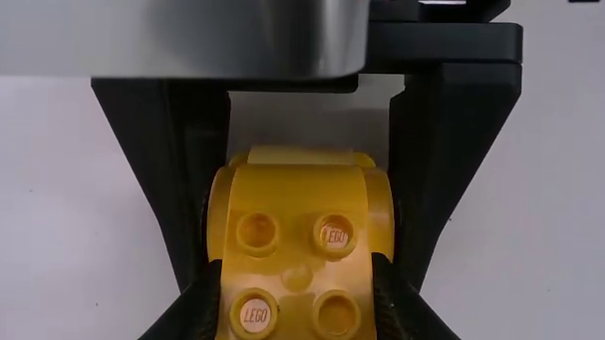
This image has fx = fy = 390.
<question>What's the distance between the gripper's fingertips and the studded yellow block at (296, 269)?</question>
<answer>1.4 centimeters.</answer>
